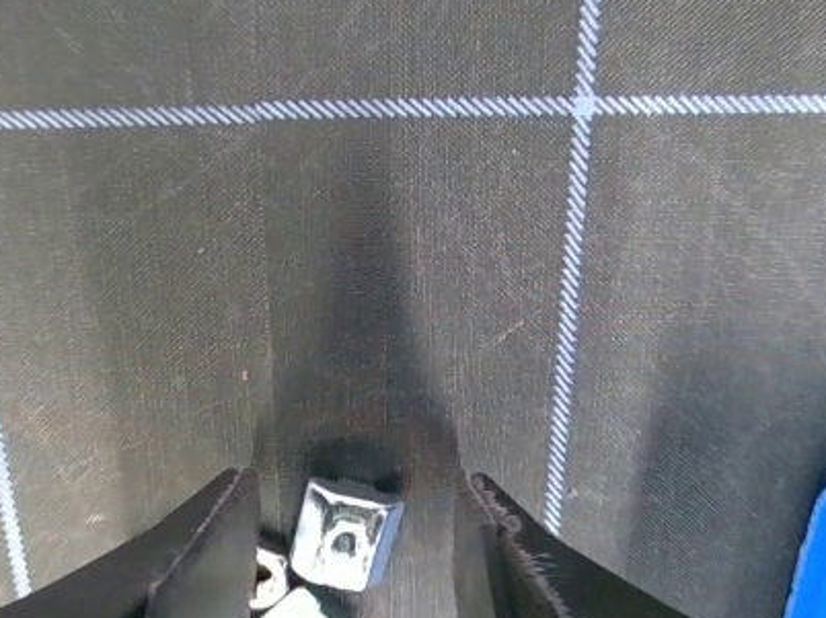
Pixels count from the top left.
Checking: how far is the small silver nut @ <274, 569> from my camera right now? Report lengths in mm. Digits only.
160
check: width of the small square silvery nut @ <348, 528> < 40 mm?
yes
From the camera, how far is the small square silvery nut @ <348, 528>? Report lengths in mm. Digits only.
156
